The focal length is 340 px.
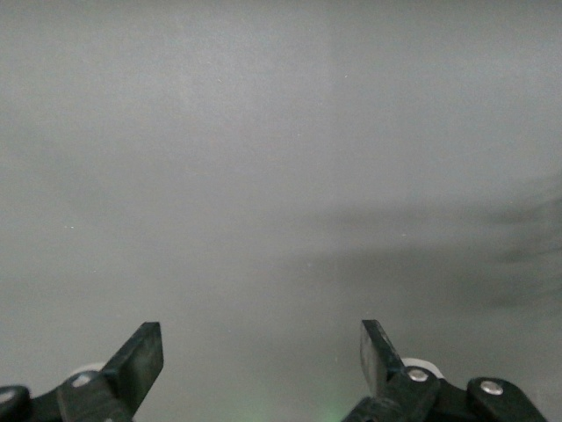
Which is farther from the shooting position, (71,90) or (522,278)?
(522,278)

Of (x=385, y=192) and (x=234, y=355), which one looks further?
(x=234, y=355)

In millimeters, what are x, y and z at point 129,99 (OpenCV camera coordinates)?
(-228, -170, 500)

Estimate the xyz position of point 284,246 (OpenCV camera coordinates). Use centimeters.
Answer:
(0.2, 5.1, 55.0)

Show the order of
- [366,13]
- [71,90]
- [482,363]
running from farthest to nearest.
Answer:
[482,363], [71,90], [366,13]

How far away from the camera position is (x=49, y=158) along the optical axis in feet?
1.72

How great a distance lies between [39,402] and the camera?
0.10 meters

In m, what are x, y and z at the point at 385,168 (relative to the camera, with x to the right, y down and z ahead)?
(0.155, -0.070, 0.516)

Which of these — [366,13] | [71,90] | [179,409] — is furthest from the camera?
[179,409]

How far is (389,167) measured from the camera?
0.52 metres

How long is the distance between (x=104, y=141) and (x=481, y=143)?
1.862ft

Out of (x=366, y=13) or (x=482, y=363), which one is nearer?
(x=366, y=13)

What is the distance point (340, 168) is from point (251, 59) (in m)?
0.20

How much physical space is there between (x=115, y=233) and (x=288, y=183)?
11.52 inches

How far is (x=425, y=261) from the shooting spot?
55.0 cm

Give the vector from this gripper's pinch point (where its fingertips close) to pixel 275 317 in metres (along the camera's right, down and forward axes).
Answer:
(-0.004, 0.114, 0.417)

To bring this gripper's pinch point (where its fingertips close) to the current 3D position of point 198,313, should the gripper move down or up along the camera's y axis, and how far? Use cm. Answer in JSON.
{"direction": "down", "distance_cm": 10.7}

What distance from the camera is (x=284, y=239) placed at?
21.53 inches

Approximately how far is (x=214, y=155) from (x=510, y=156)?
17.55 inches

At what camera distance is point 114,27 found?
0.48 metres

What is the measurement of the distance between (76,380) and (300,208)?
1.459 feet

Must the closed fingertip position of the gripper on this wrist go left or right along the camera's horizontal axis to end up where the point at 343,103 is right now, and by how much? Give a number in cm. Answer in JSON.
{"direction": "right", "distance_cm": 9.8}

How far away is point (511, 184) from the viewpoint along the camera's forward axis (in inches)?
20.35

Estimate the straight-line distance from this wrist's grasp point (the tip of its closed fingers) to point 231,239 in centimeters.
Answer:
39.2

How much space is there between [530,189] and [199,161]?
1.672 ft

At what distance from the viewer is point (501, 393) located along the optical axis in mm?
92

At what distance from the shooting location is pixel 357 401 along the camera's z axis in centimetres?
61.8
